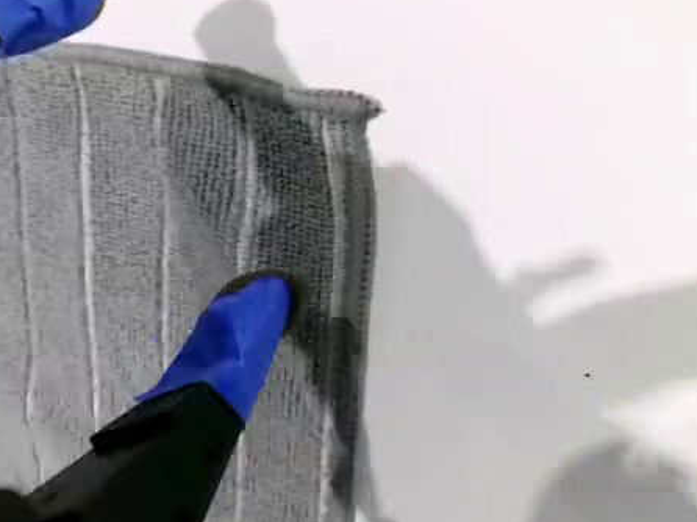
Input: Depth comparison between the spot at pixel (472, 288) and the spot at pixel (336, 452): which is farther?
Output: the spot at pixel (336, 452)
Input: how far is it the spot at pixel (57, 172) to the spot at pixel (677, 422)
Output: ~18.8 cm
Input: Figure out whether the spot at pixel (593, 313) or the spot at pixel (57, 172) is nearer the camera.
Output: the spot at pixel (593, 313)
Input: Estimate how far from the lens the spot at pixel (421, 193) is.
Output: ~17.1 cm
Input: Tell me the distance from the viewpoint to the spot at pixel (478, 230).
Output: ~16.7 cm
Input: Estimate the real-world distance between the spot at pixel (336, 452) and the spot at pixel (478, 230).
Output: ~7.8 cm
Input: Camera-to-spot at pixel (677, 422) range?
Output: ~16.0 cm
